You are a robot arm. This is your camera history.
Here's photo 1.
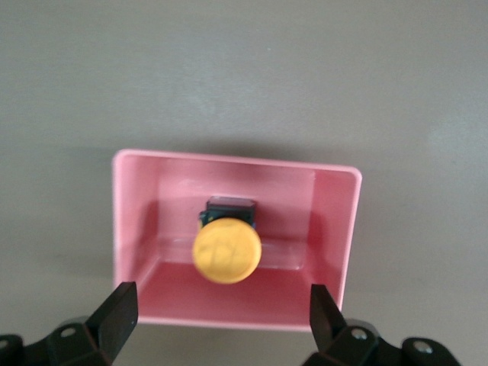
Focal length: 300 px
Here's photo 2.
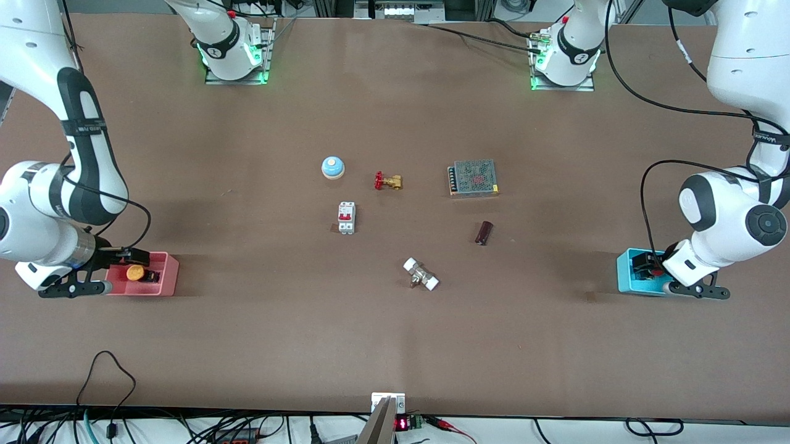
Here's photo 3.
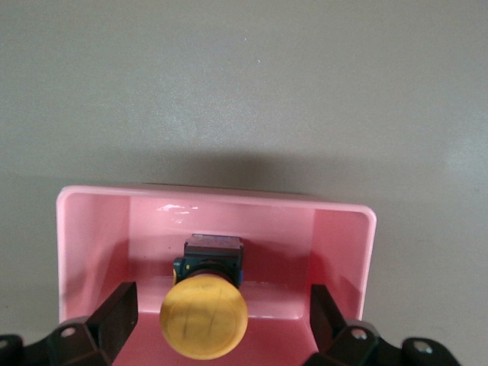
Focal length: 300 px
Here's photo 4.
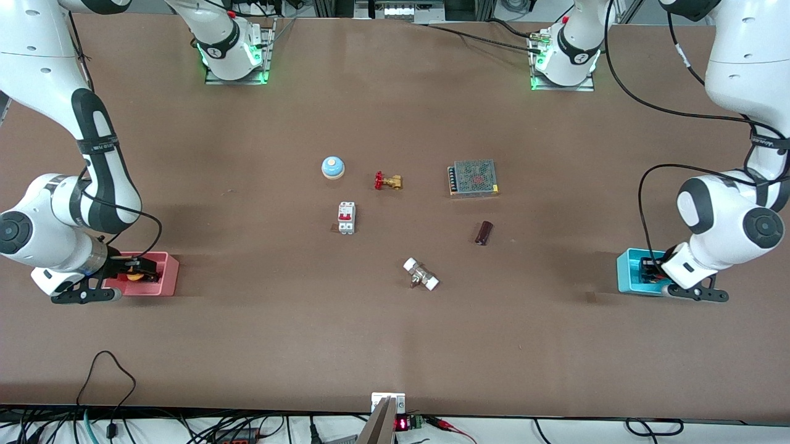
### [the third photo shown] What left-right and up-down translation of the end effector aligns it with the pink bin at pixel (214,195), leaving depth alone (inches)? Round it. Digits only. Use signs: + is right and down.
[0, -2]

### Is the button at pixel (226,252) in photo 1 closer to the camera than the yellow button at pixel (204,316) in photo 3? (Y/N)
N

